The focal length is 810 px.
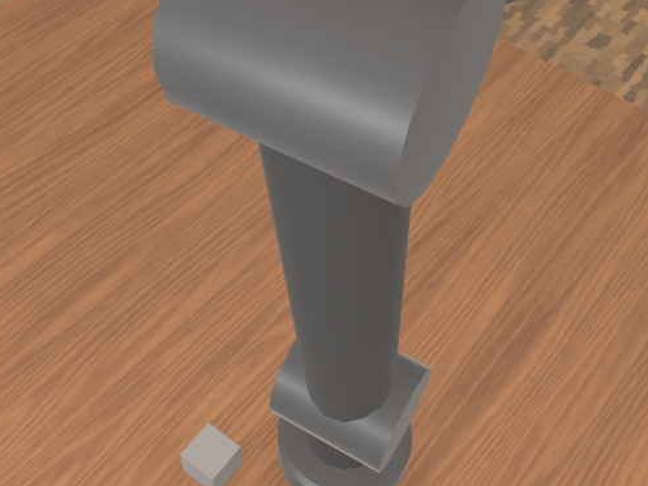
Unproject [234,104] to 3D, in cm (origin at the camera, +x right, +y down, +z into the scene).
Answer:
(-2.7, -4.2, 24.2)

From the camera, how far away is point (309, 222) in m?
0.306

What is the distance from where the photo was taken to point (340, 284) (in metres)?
0.348

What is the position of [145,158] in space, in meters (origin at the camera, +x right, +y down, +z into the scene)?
(-0.184, -0.087, 0.826)

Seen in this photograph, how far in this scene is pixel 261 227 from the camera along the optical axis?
77.8 cm

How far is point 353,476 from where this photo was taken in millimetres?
599

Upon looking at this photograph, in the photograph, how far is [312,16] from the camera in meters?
0.220

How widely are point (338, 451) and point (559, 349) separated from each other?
241 millimetres

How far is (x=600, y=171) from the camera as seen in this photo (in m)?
0.839

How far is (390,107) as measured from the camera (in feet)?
0.711

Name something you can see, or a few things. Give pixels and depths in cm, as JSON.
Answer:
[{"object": "block", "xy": [211, 459], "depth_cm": 60.5}]

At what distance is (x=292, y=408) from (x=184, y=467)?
0.428ft

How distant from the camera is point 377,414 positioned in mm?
522
